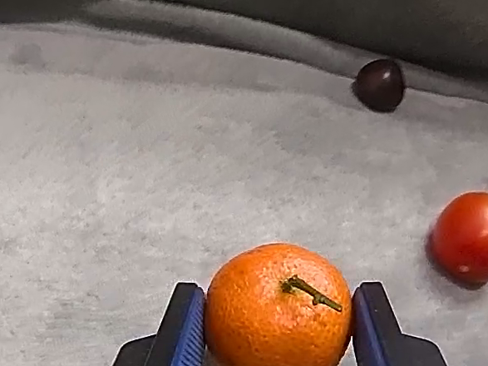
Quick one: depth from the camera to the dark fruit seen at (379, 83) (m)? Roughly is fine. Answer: 0.23 m.
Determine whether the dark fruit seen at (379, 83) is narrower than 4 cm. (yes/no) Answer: Yes.
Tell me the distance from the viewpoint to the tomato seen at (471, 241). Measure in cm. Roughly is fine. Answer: 17 cm.
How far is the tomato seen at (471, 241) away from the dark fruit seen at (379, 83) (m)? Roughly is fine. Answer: 0.09 m.
